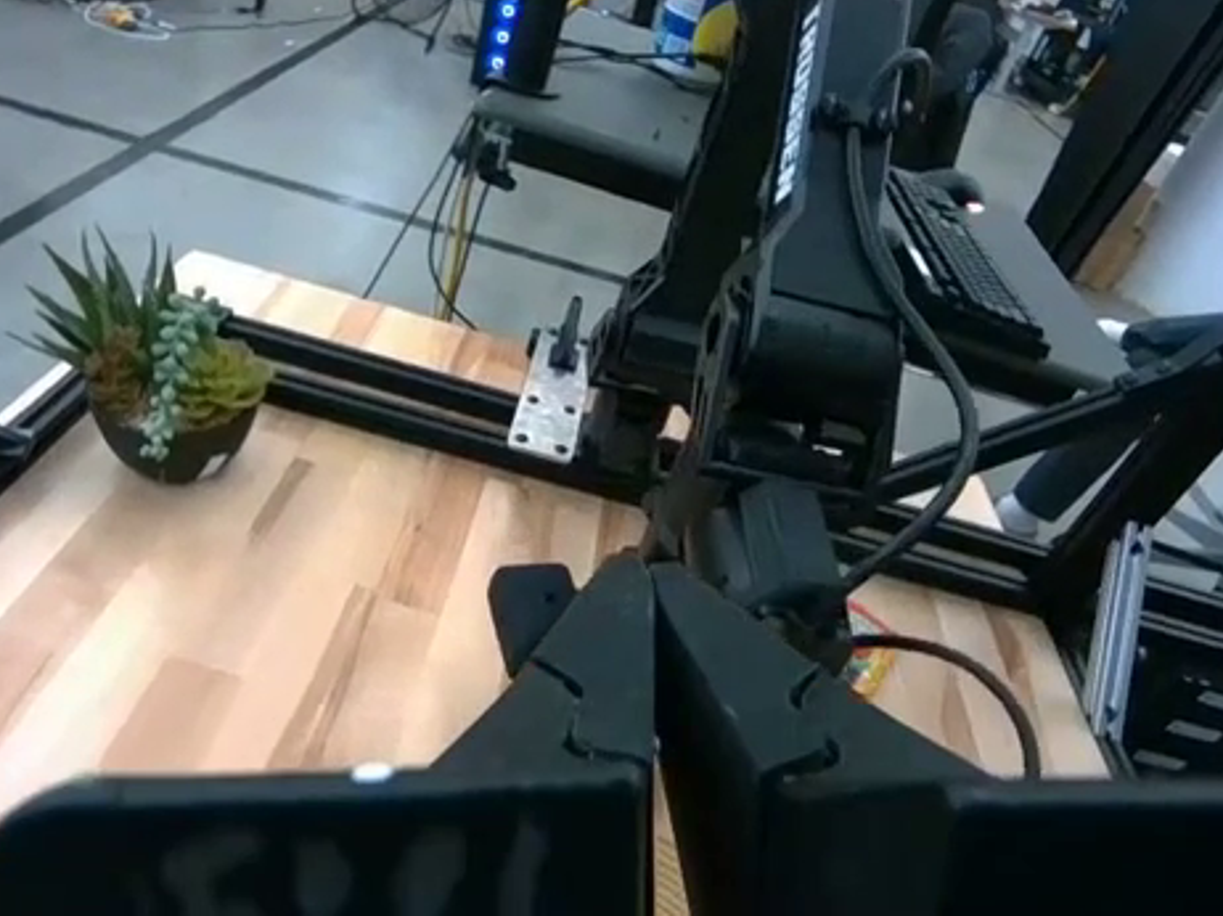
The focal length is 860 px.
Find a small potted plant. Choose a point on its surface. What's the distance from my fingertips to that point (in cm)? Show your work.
Where the fingertips would meet: at (658, 597), depth ≈ 11.0 cm
Small potted plant: at (176, 377), depth ≈ 50.7 cm
Forward = object depth − fingertip depth = 50.7 − 11.0 = 39.7 cm
Right of the fingertips ≈ -24.9 cm
Down from the fingertips ≈ -6.1 cm
Total distance = √(forward² + right² + down²) = √(39.7² + (-24.9)² + (-6.1)²) = 47.3 cm
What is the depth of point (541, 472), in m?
0.646
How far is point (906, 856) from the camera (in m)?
0.042
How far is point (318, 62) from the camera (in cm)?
380.7
